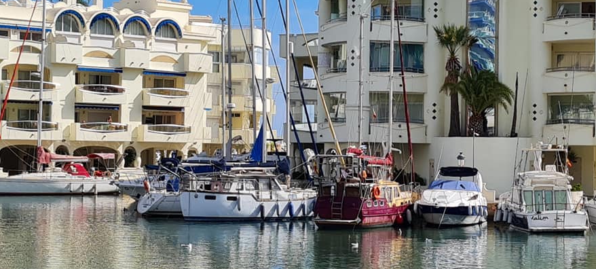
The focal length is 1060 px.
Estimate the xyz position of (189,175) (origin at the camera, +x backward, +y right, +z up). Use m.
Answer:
(-56.15, -5.72, -2.16)

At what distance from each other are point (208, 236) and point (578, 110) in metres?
27.6

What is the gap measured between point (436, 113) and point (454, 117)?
177cm

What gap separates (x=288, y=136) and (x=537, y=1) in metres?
17.9

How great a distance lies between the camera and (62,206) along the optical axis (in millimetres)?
68107

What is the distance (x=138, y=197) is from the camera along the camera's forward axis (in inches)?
2550

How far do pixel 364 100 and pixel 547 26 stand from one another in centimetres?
1217

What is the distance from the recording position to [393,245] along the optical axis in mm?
44567

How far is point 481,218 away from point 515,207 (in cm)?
207

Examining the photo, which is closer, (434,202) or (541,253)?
(541,253)

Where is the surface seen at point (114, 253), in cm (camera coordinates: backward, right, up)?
(-4219, -721, -466)

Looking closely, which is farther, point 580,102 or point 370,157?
point 580,102

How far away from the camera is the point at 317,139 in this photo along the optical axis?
70853mm

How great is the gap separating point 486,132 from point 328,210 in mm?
18354

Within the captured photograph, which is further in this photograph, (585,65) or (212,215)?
(585,65)

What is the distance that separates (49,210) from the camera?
64.4m

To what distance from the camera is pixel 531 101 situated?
65.3 meters

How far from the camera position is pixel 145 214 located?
5857 centimetres

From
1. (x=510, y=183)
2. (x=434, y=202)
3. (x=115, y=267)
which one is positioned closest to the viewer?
(x=115, y=267)

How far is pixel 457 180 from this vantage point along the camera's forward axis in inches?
2149

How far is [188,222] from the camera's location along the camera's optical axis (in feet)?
180

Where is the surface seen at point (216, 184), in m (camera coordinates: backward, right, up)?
(-54.74, -4.19, -2.56)

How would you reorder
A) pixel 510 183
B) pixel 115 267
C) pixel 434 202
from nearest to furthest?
pixel 115 267 → pixel 434 202 → pixel 510 183
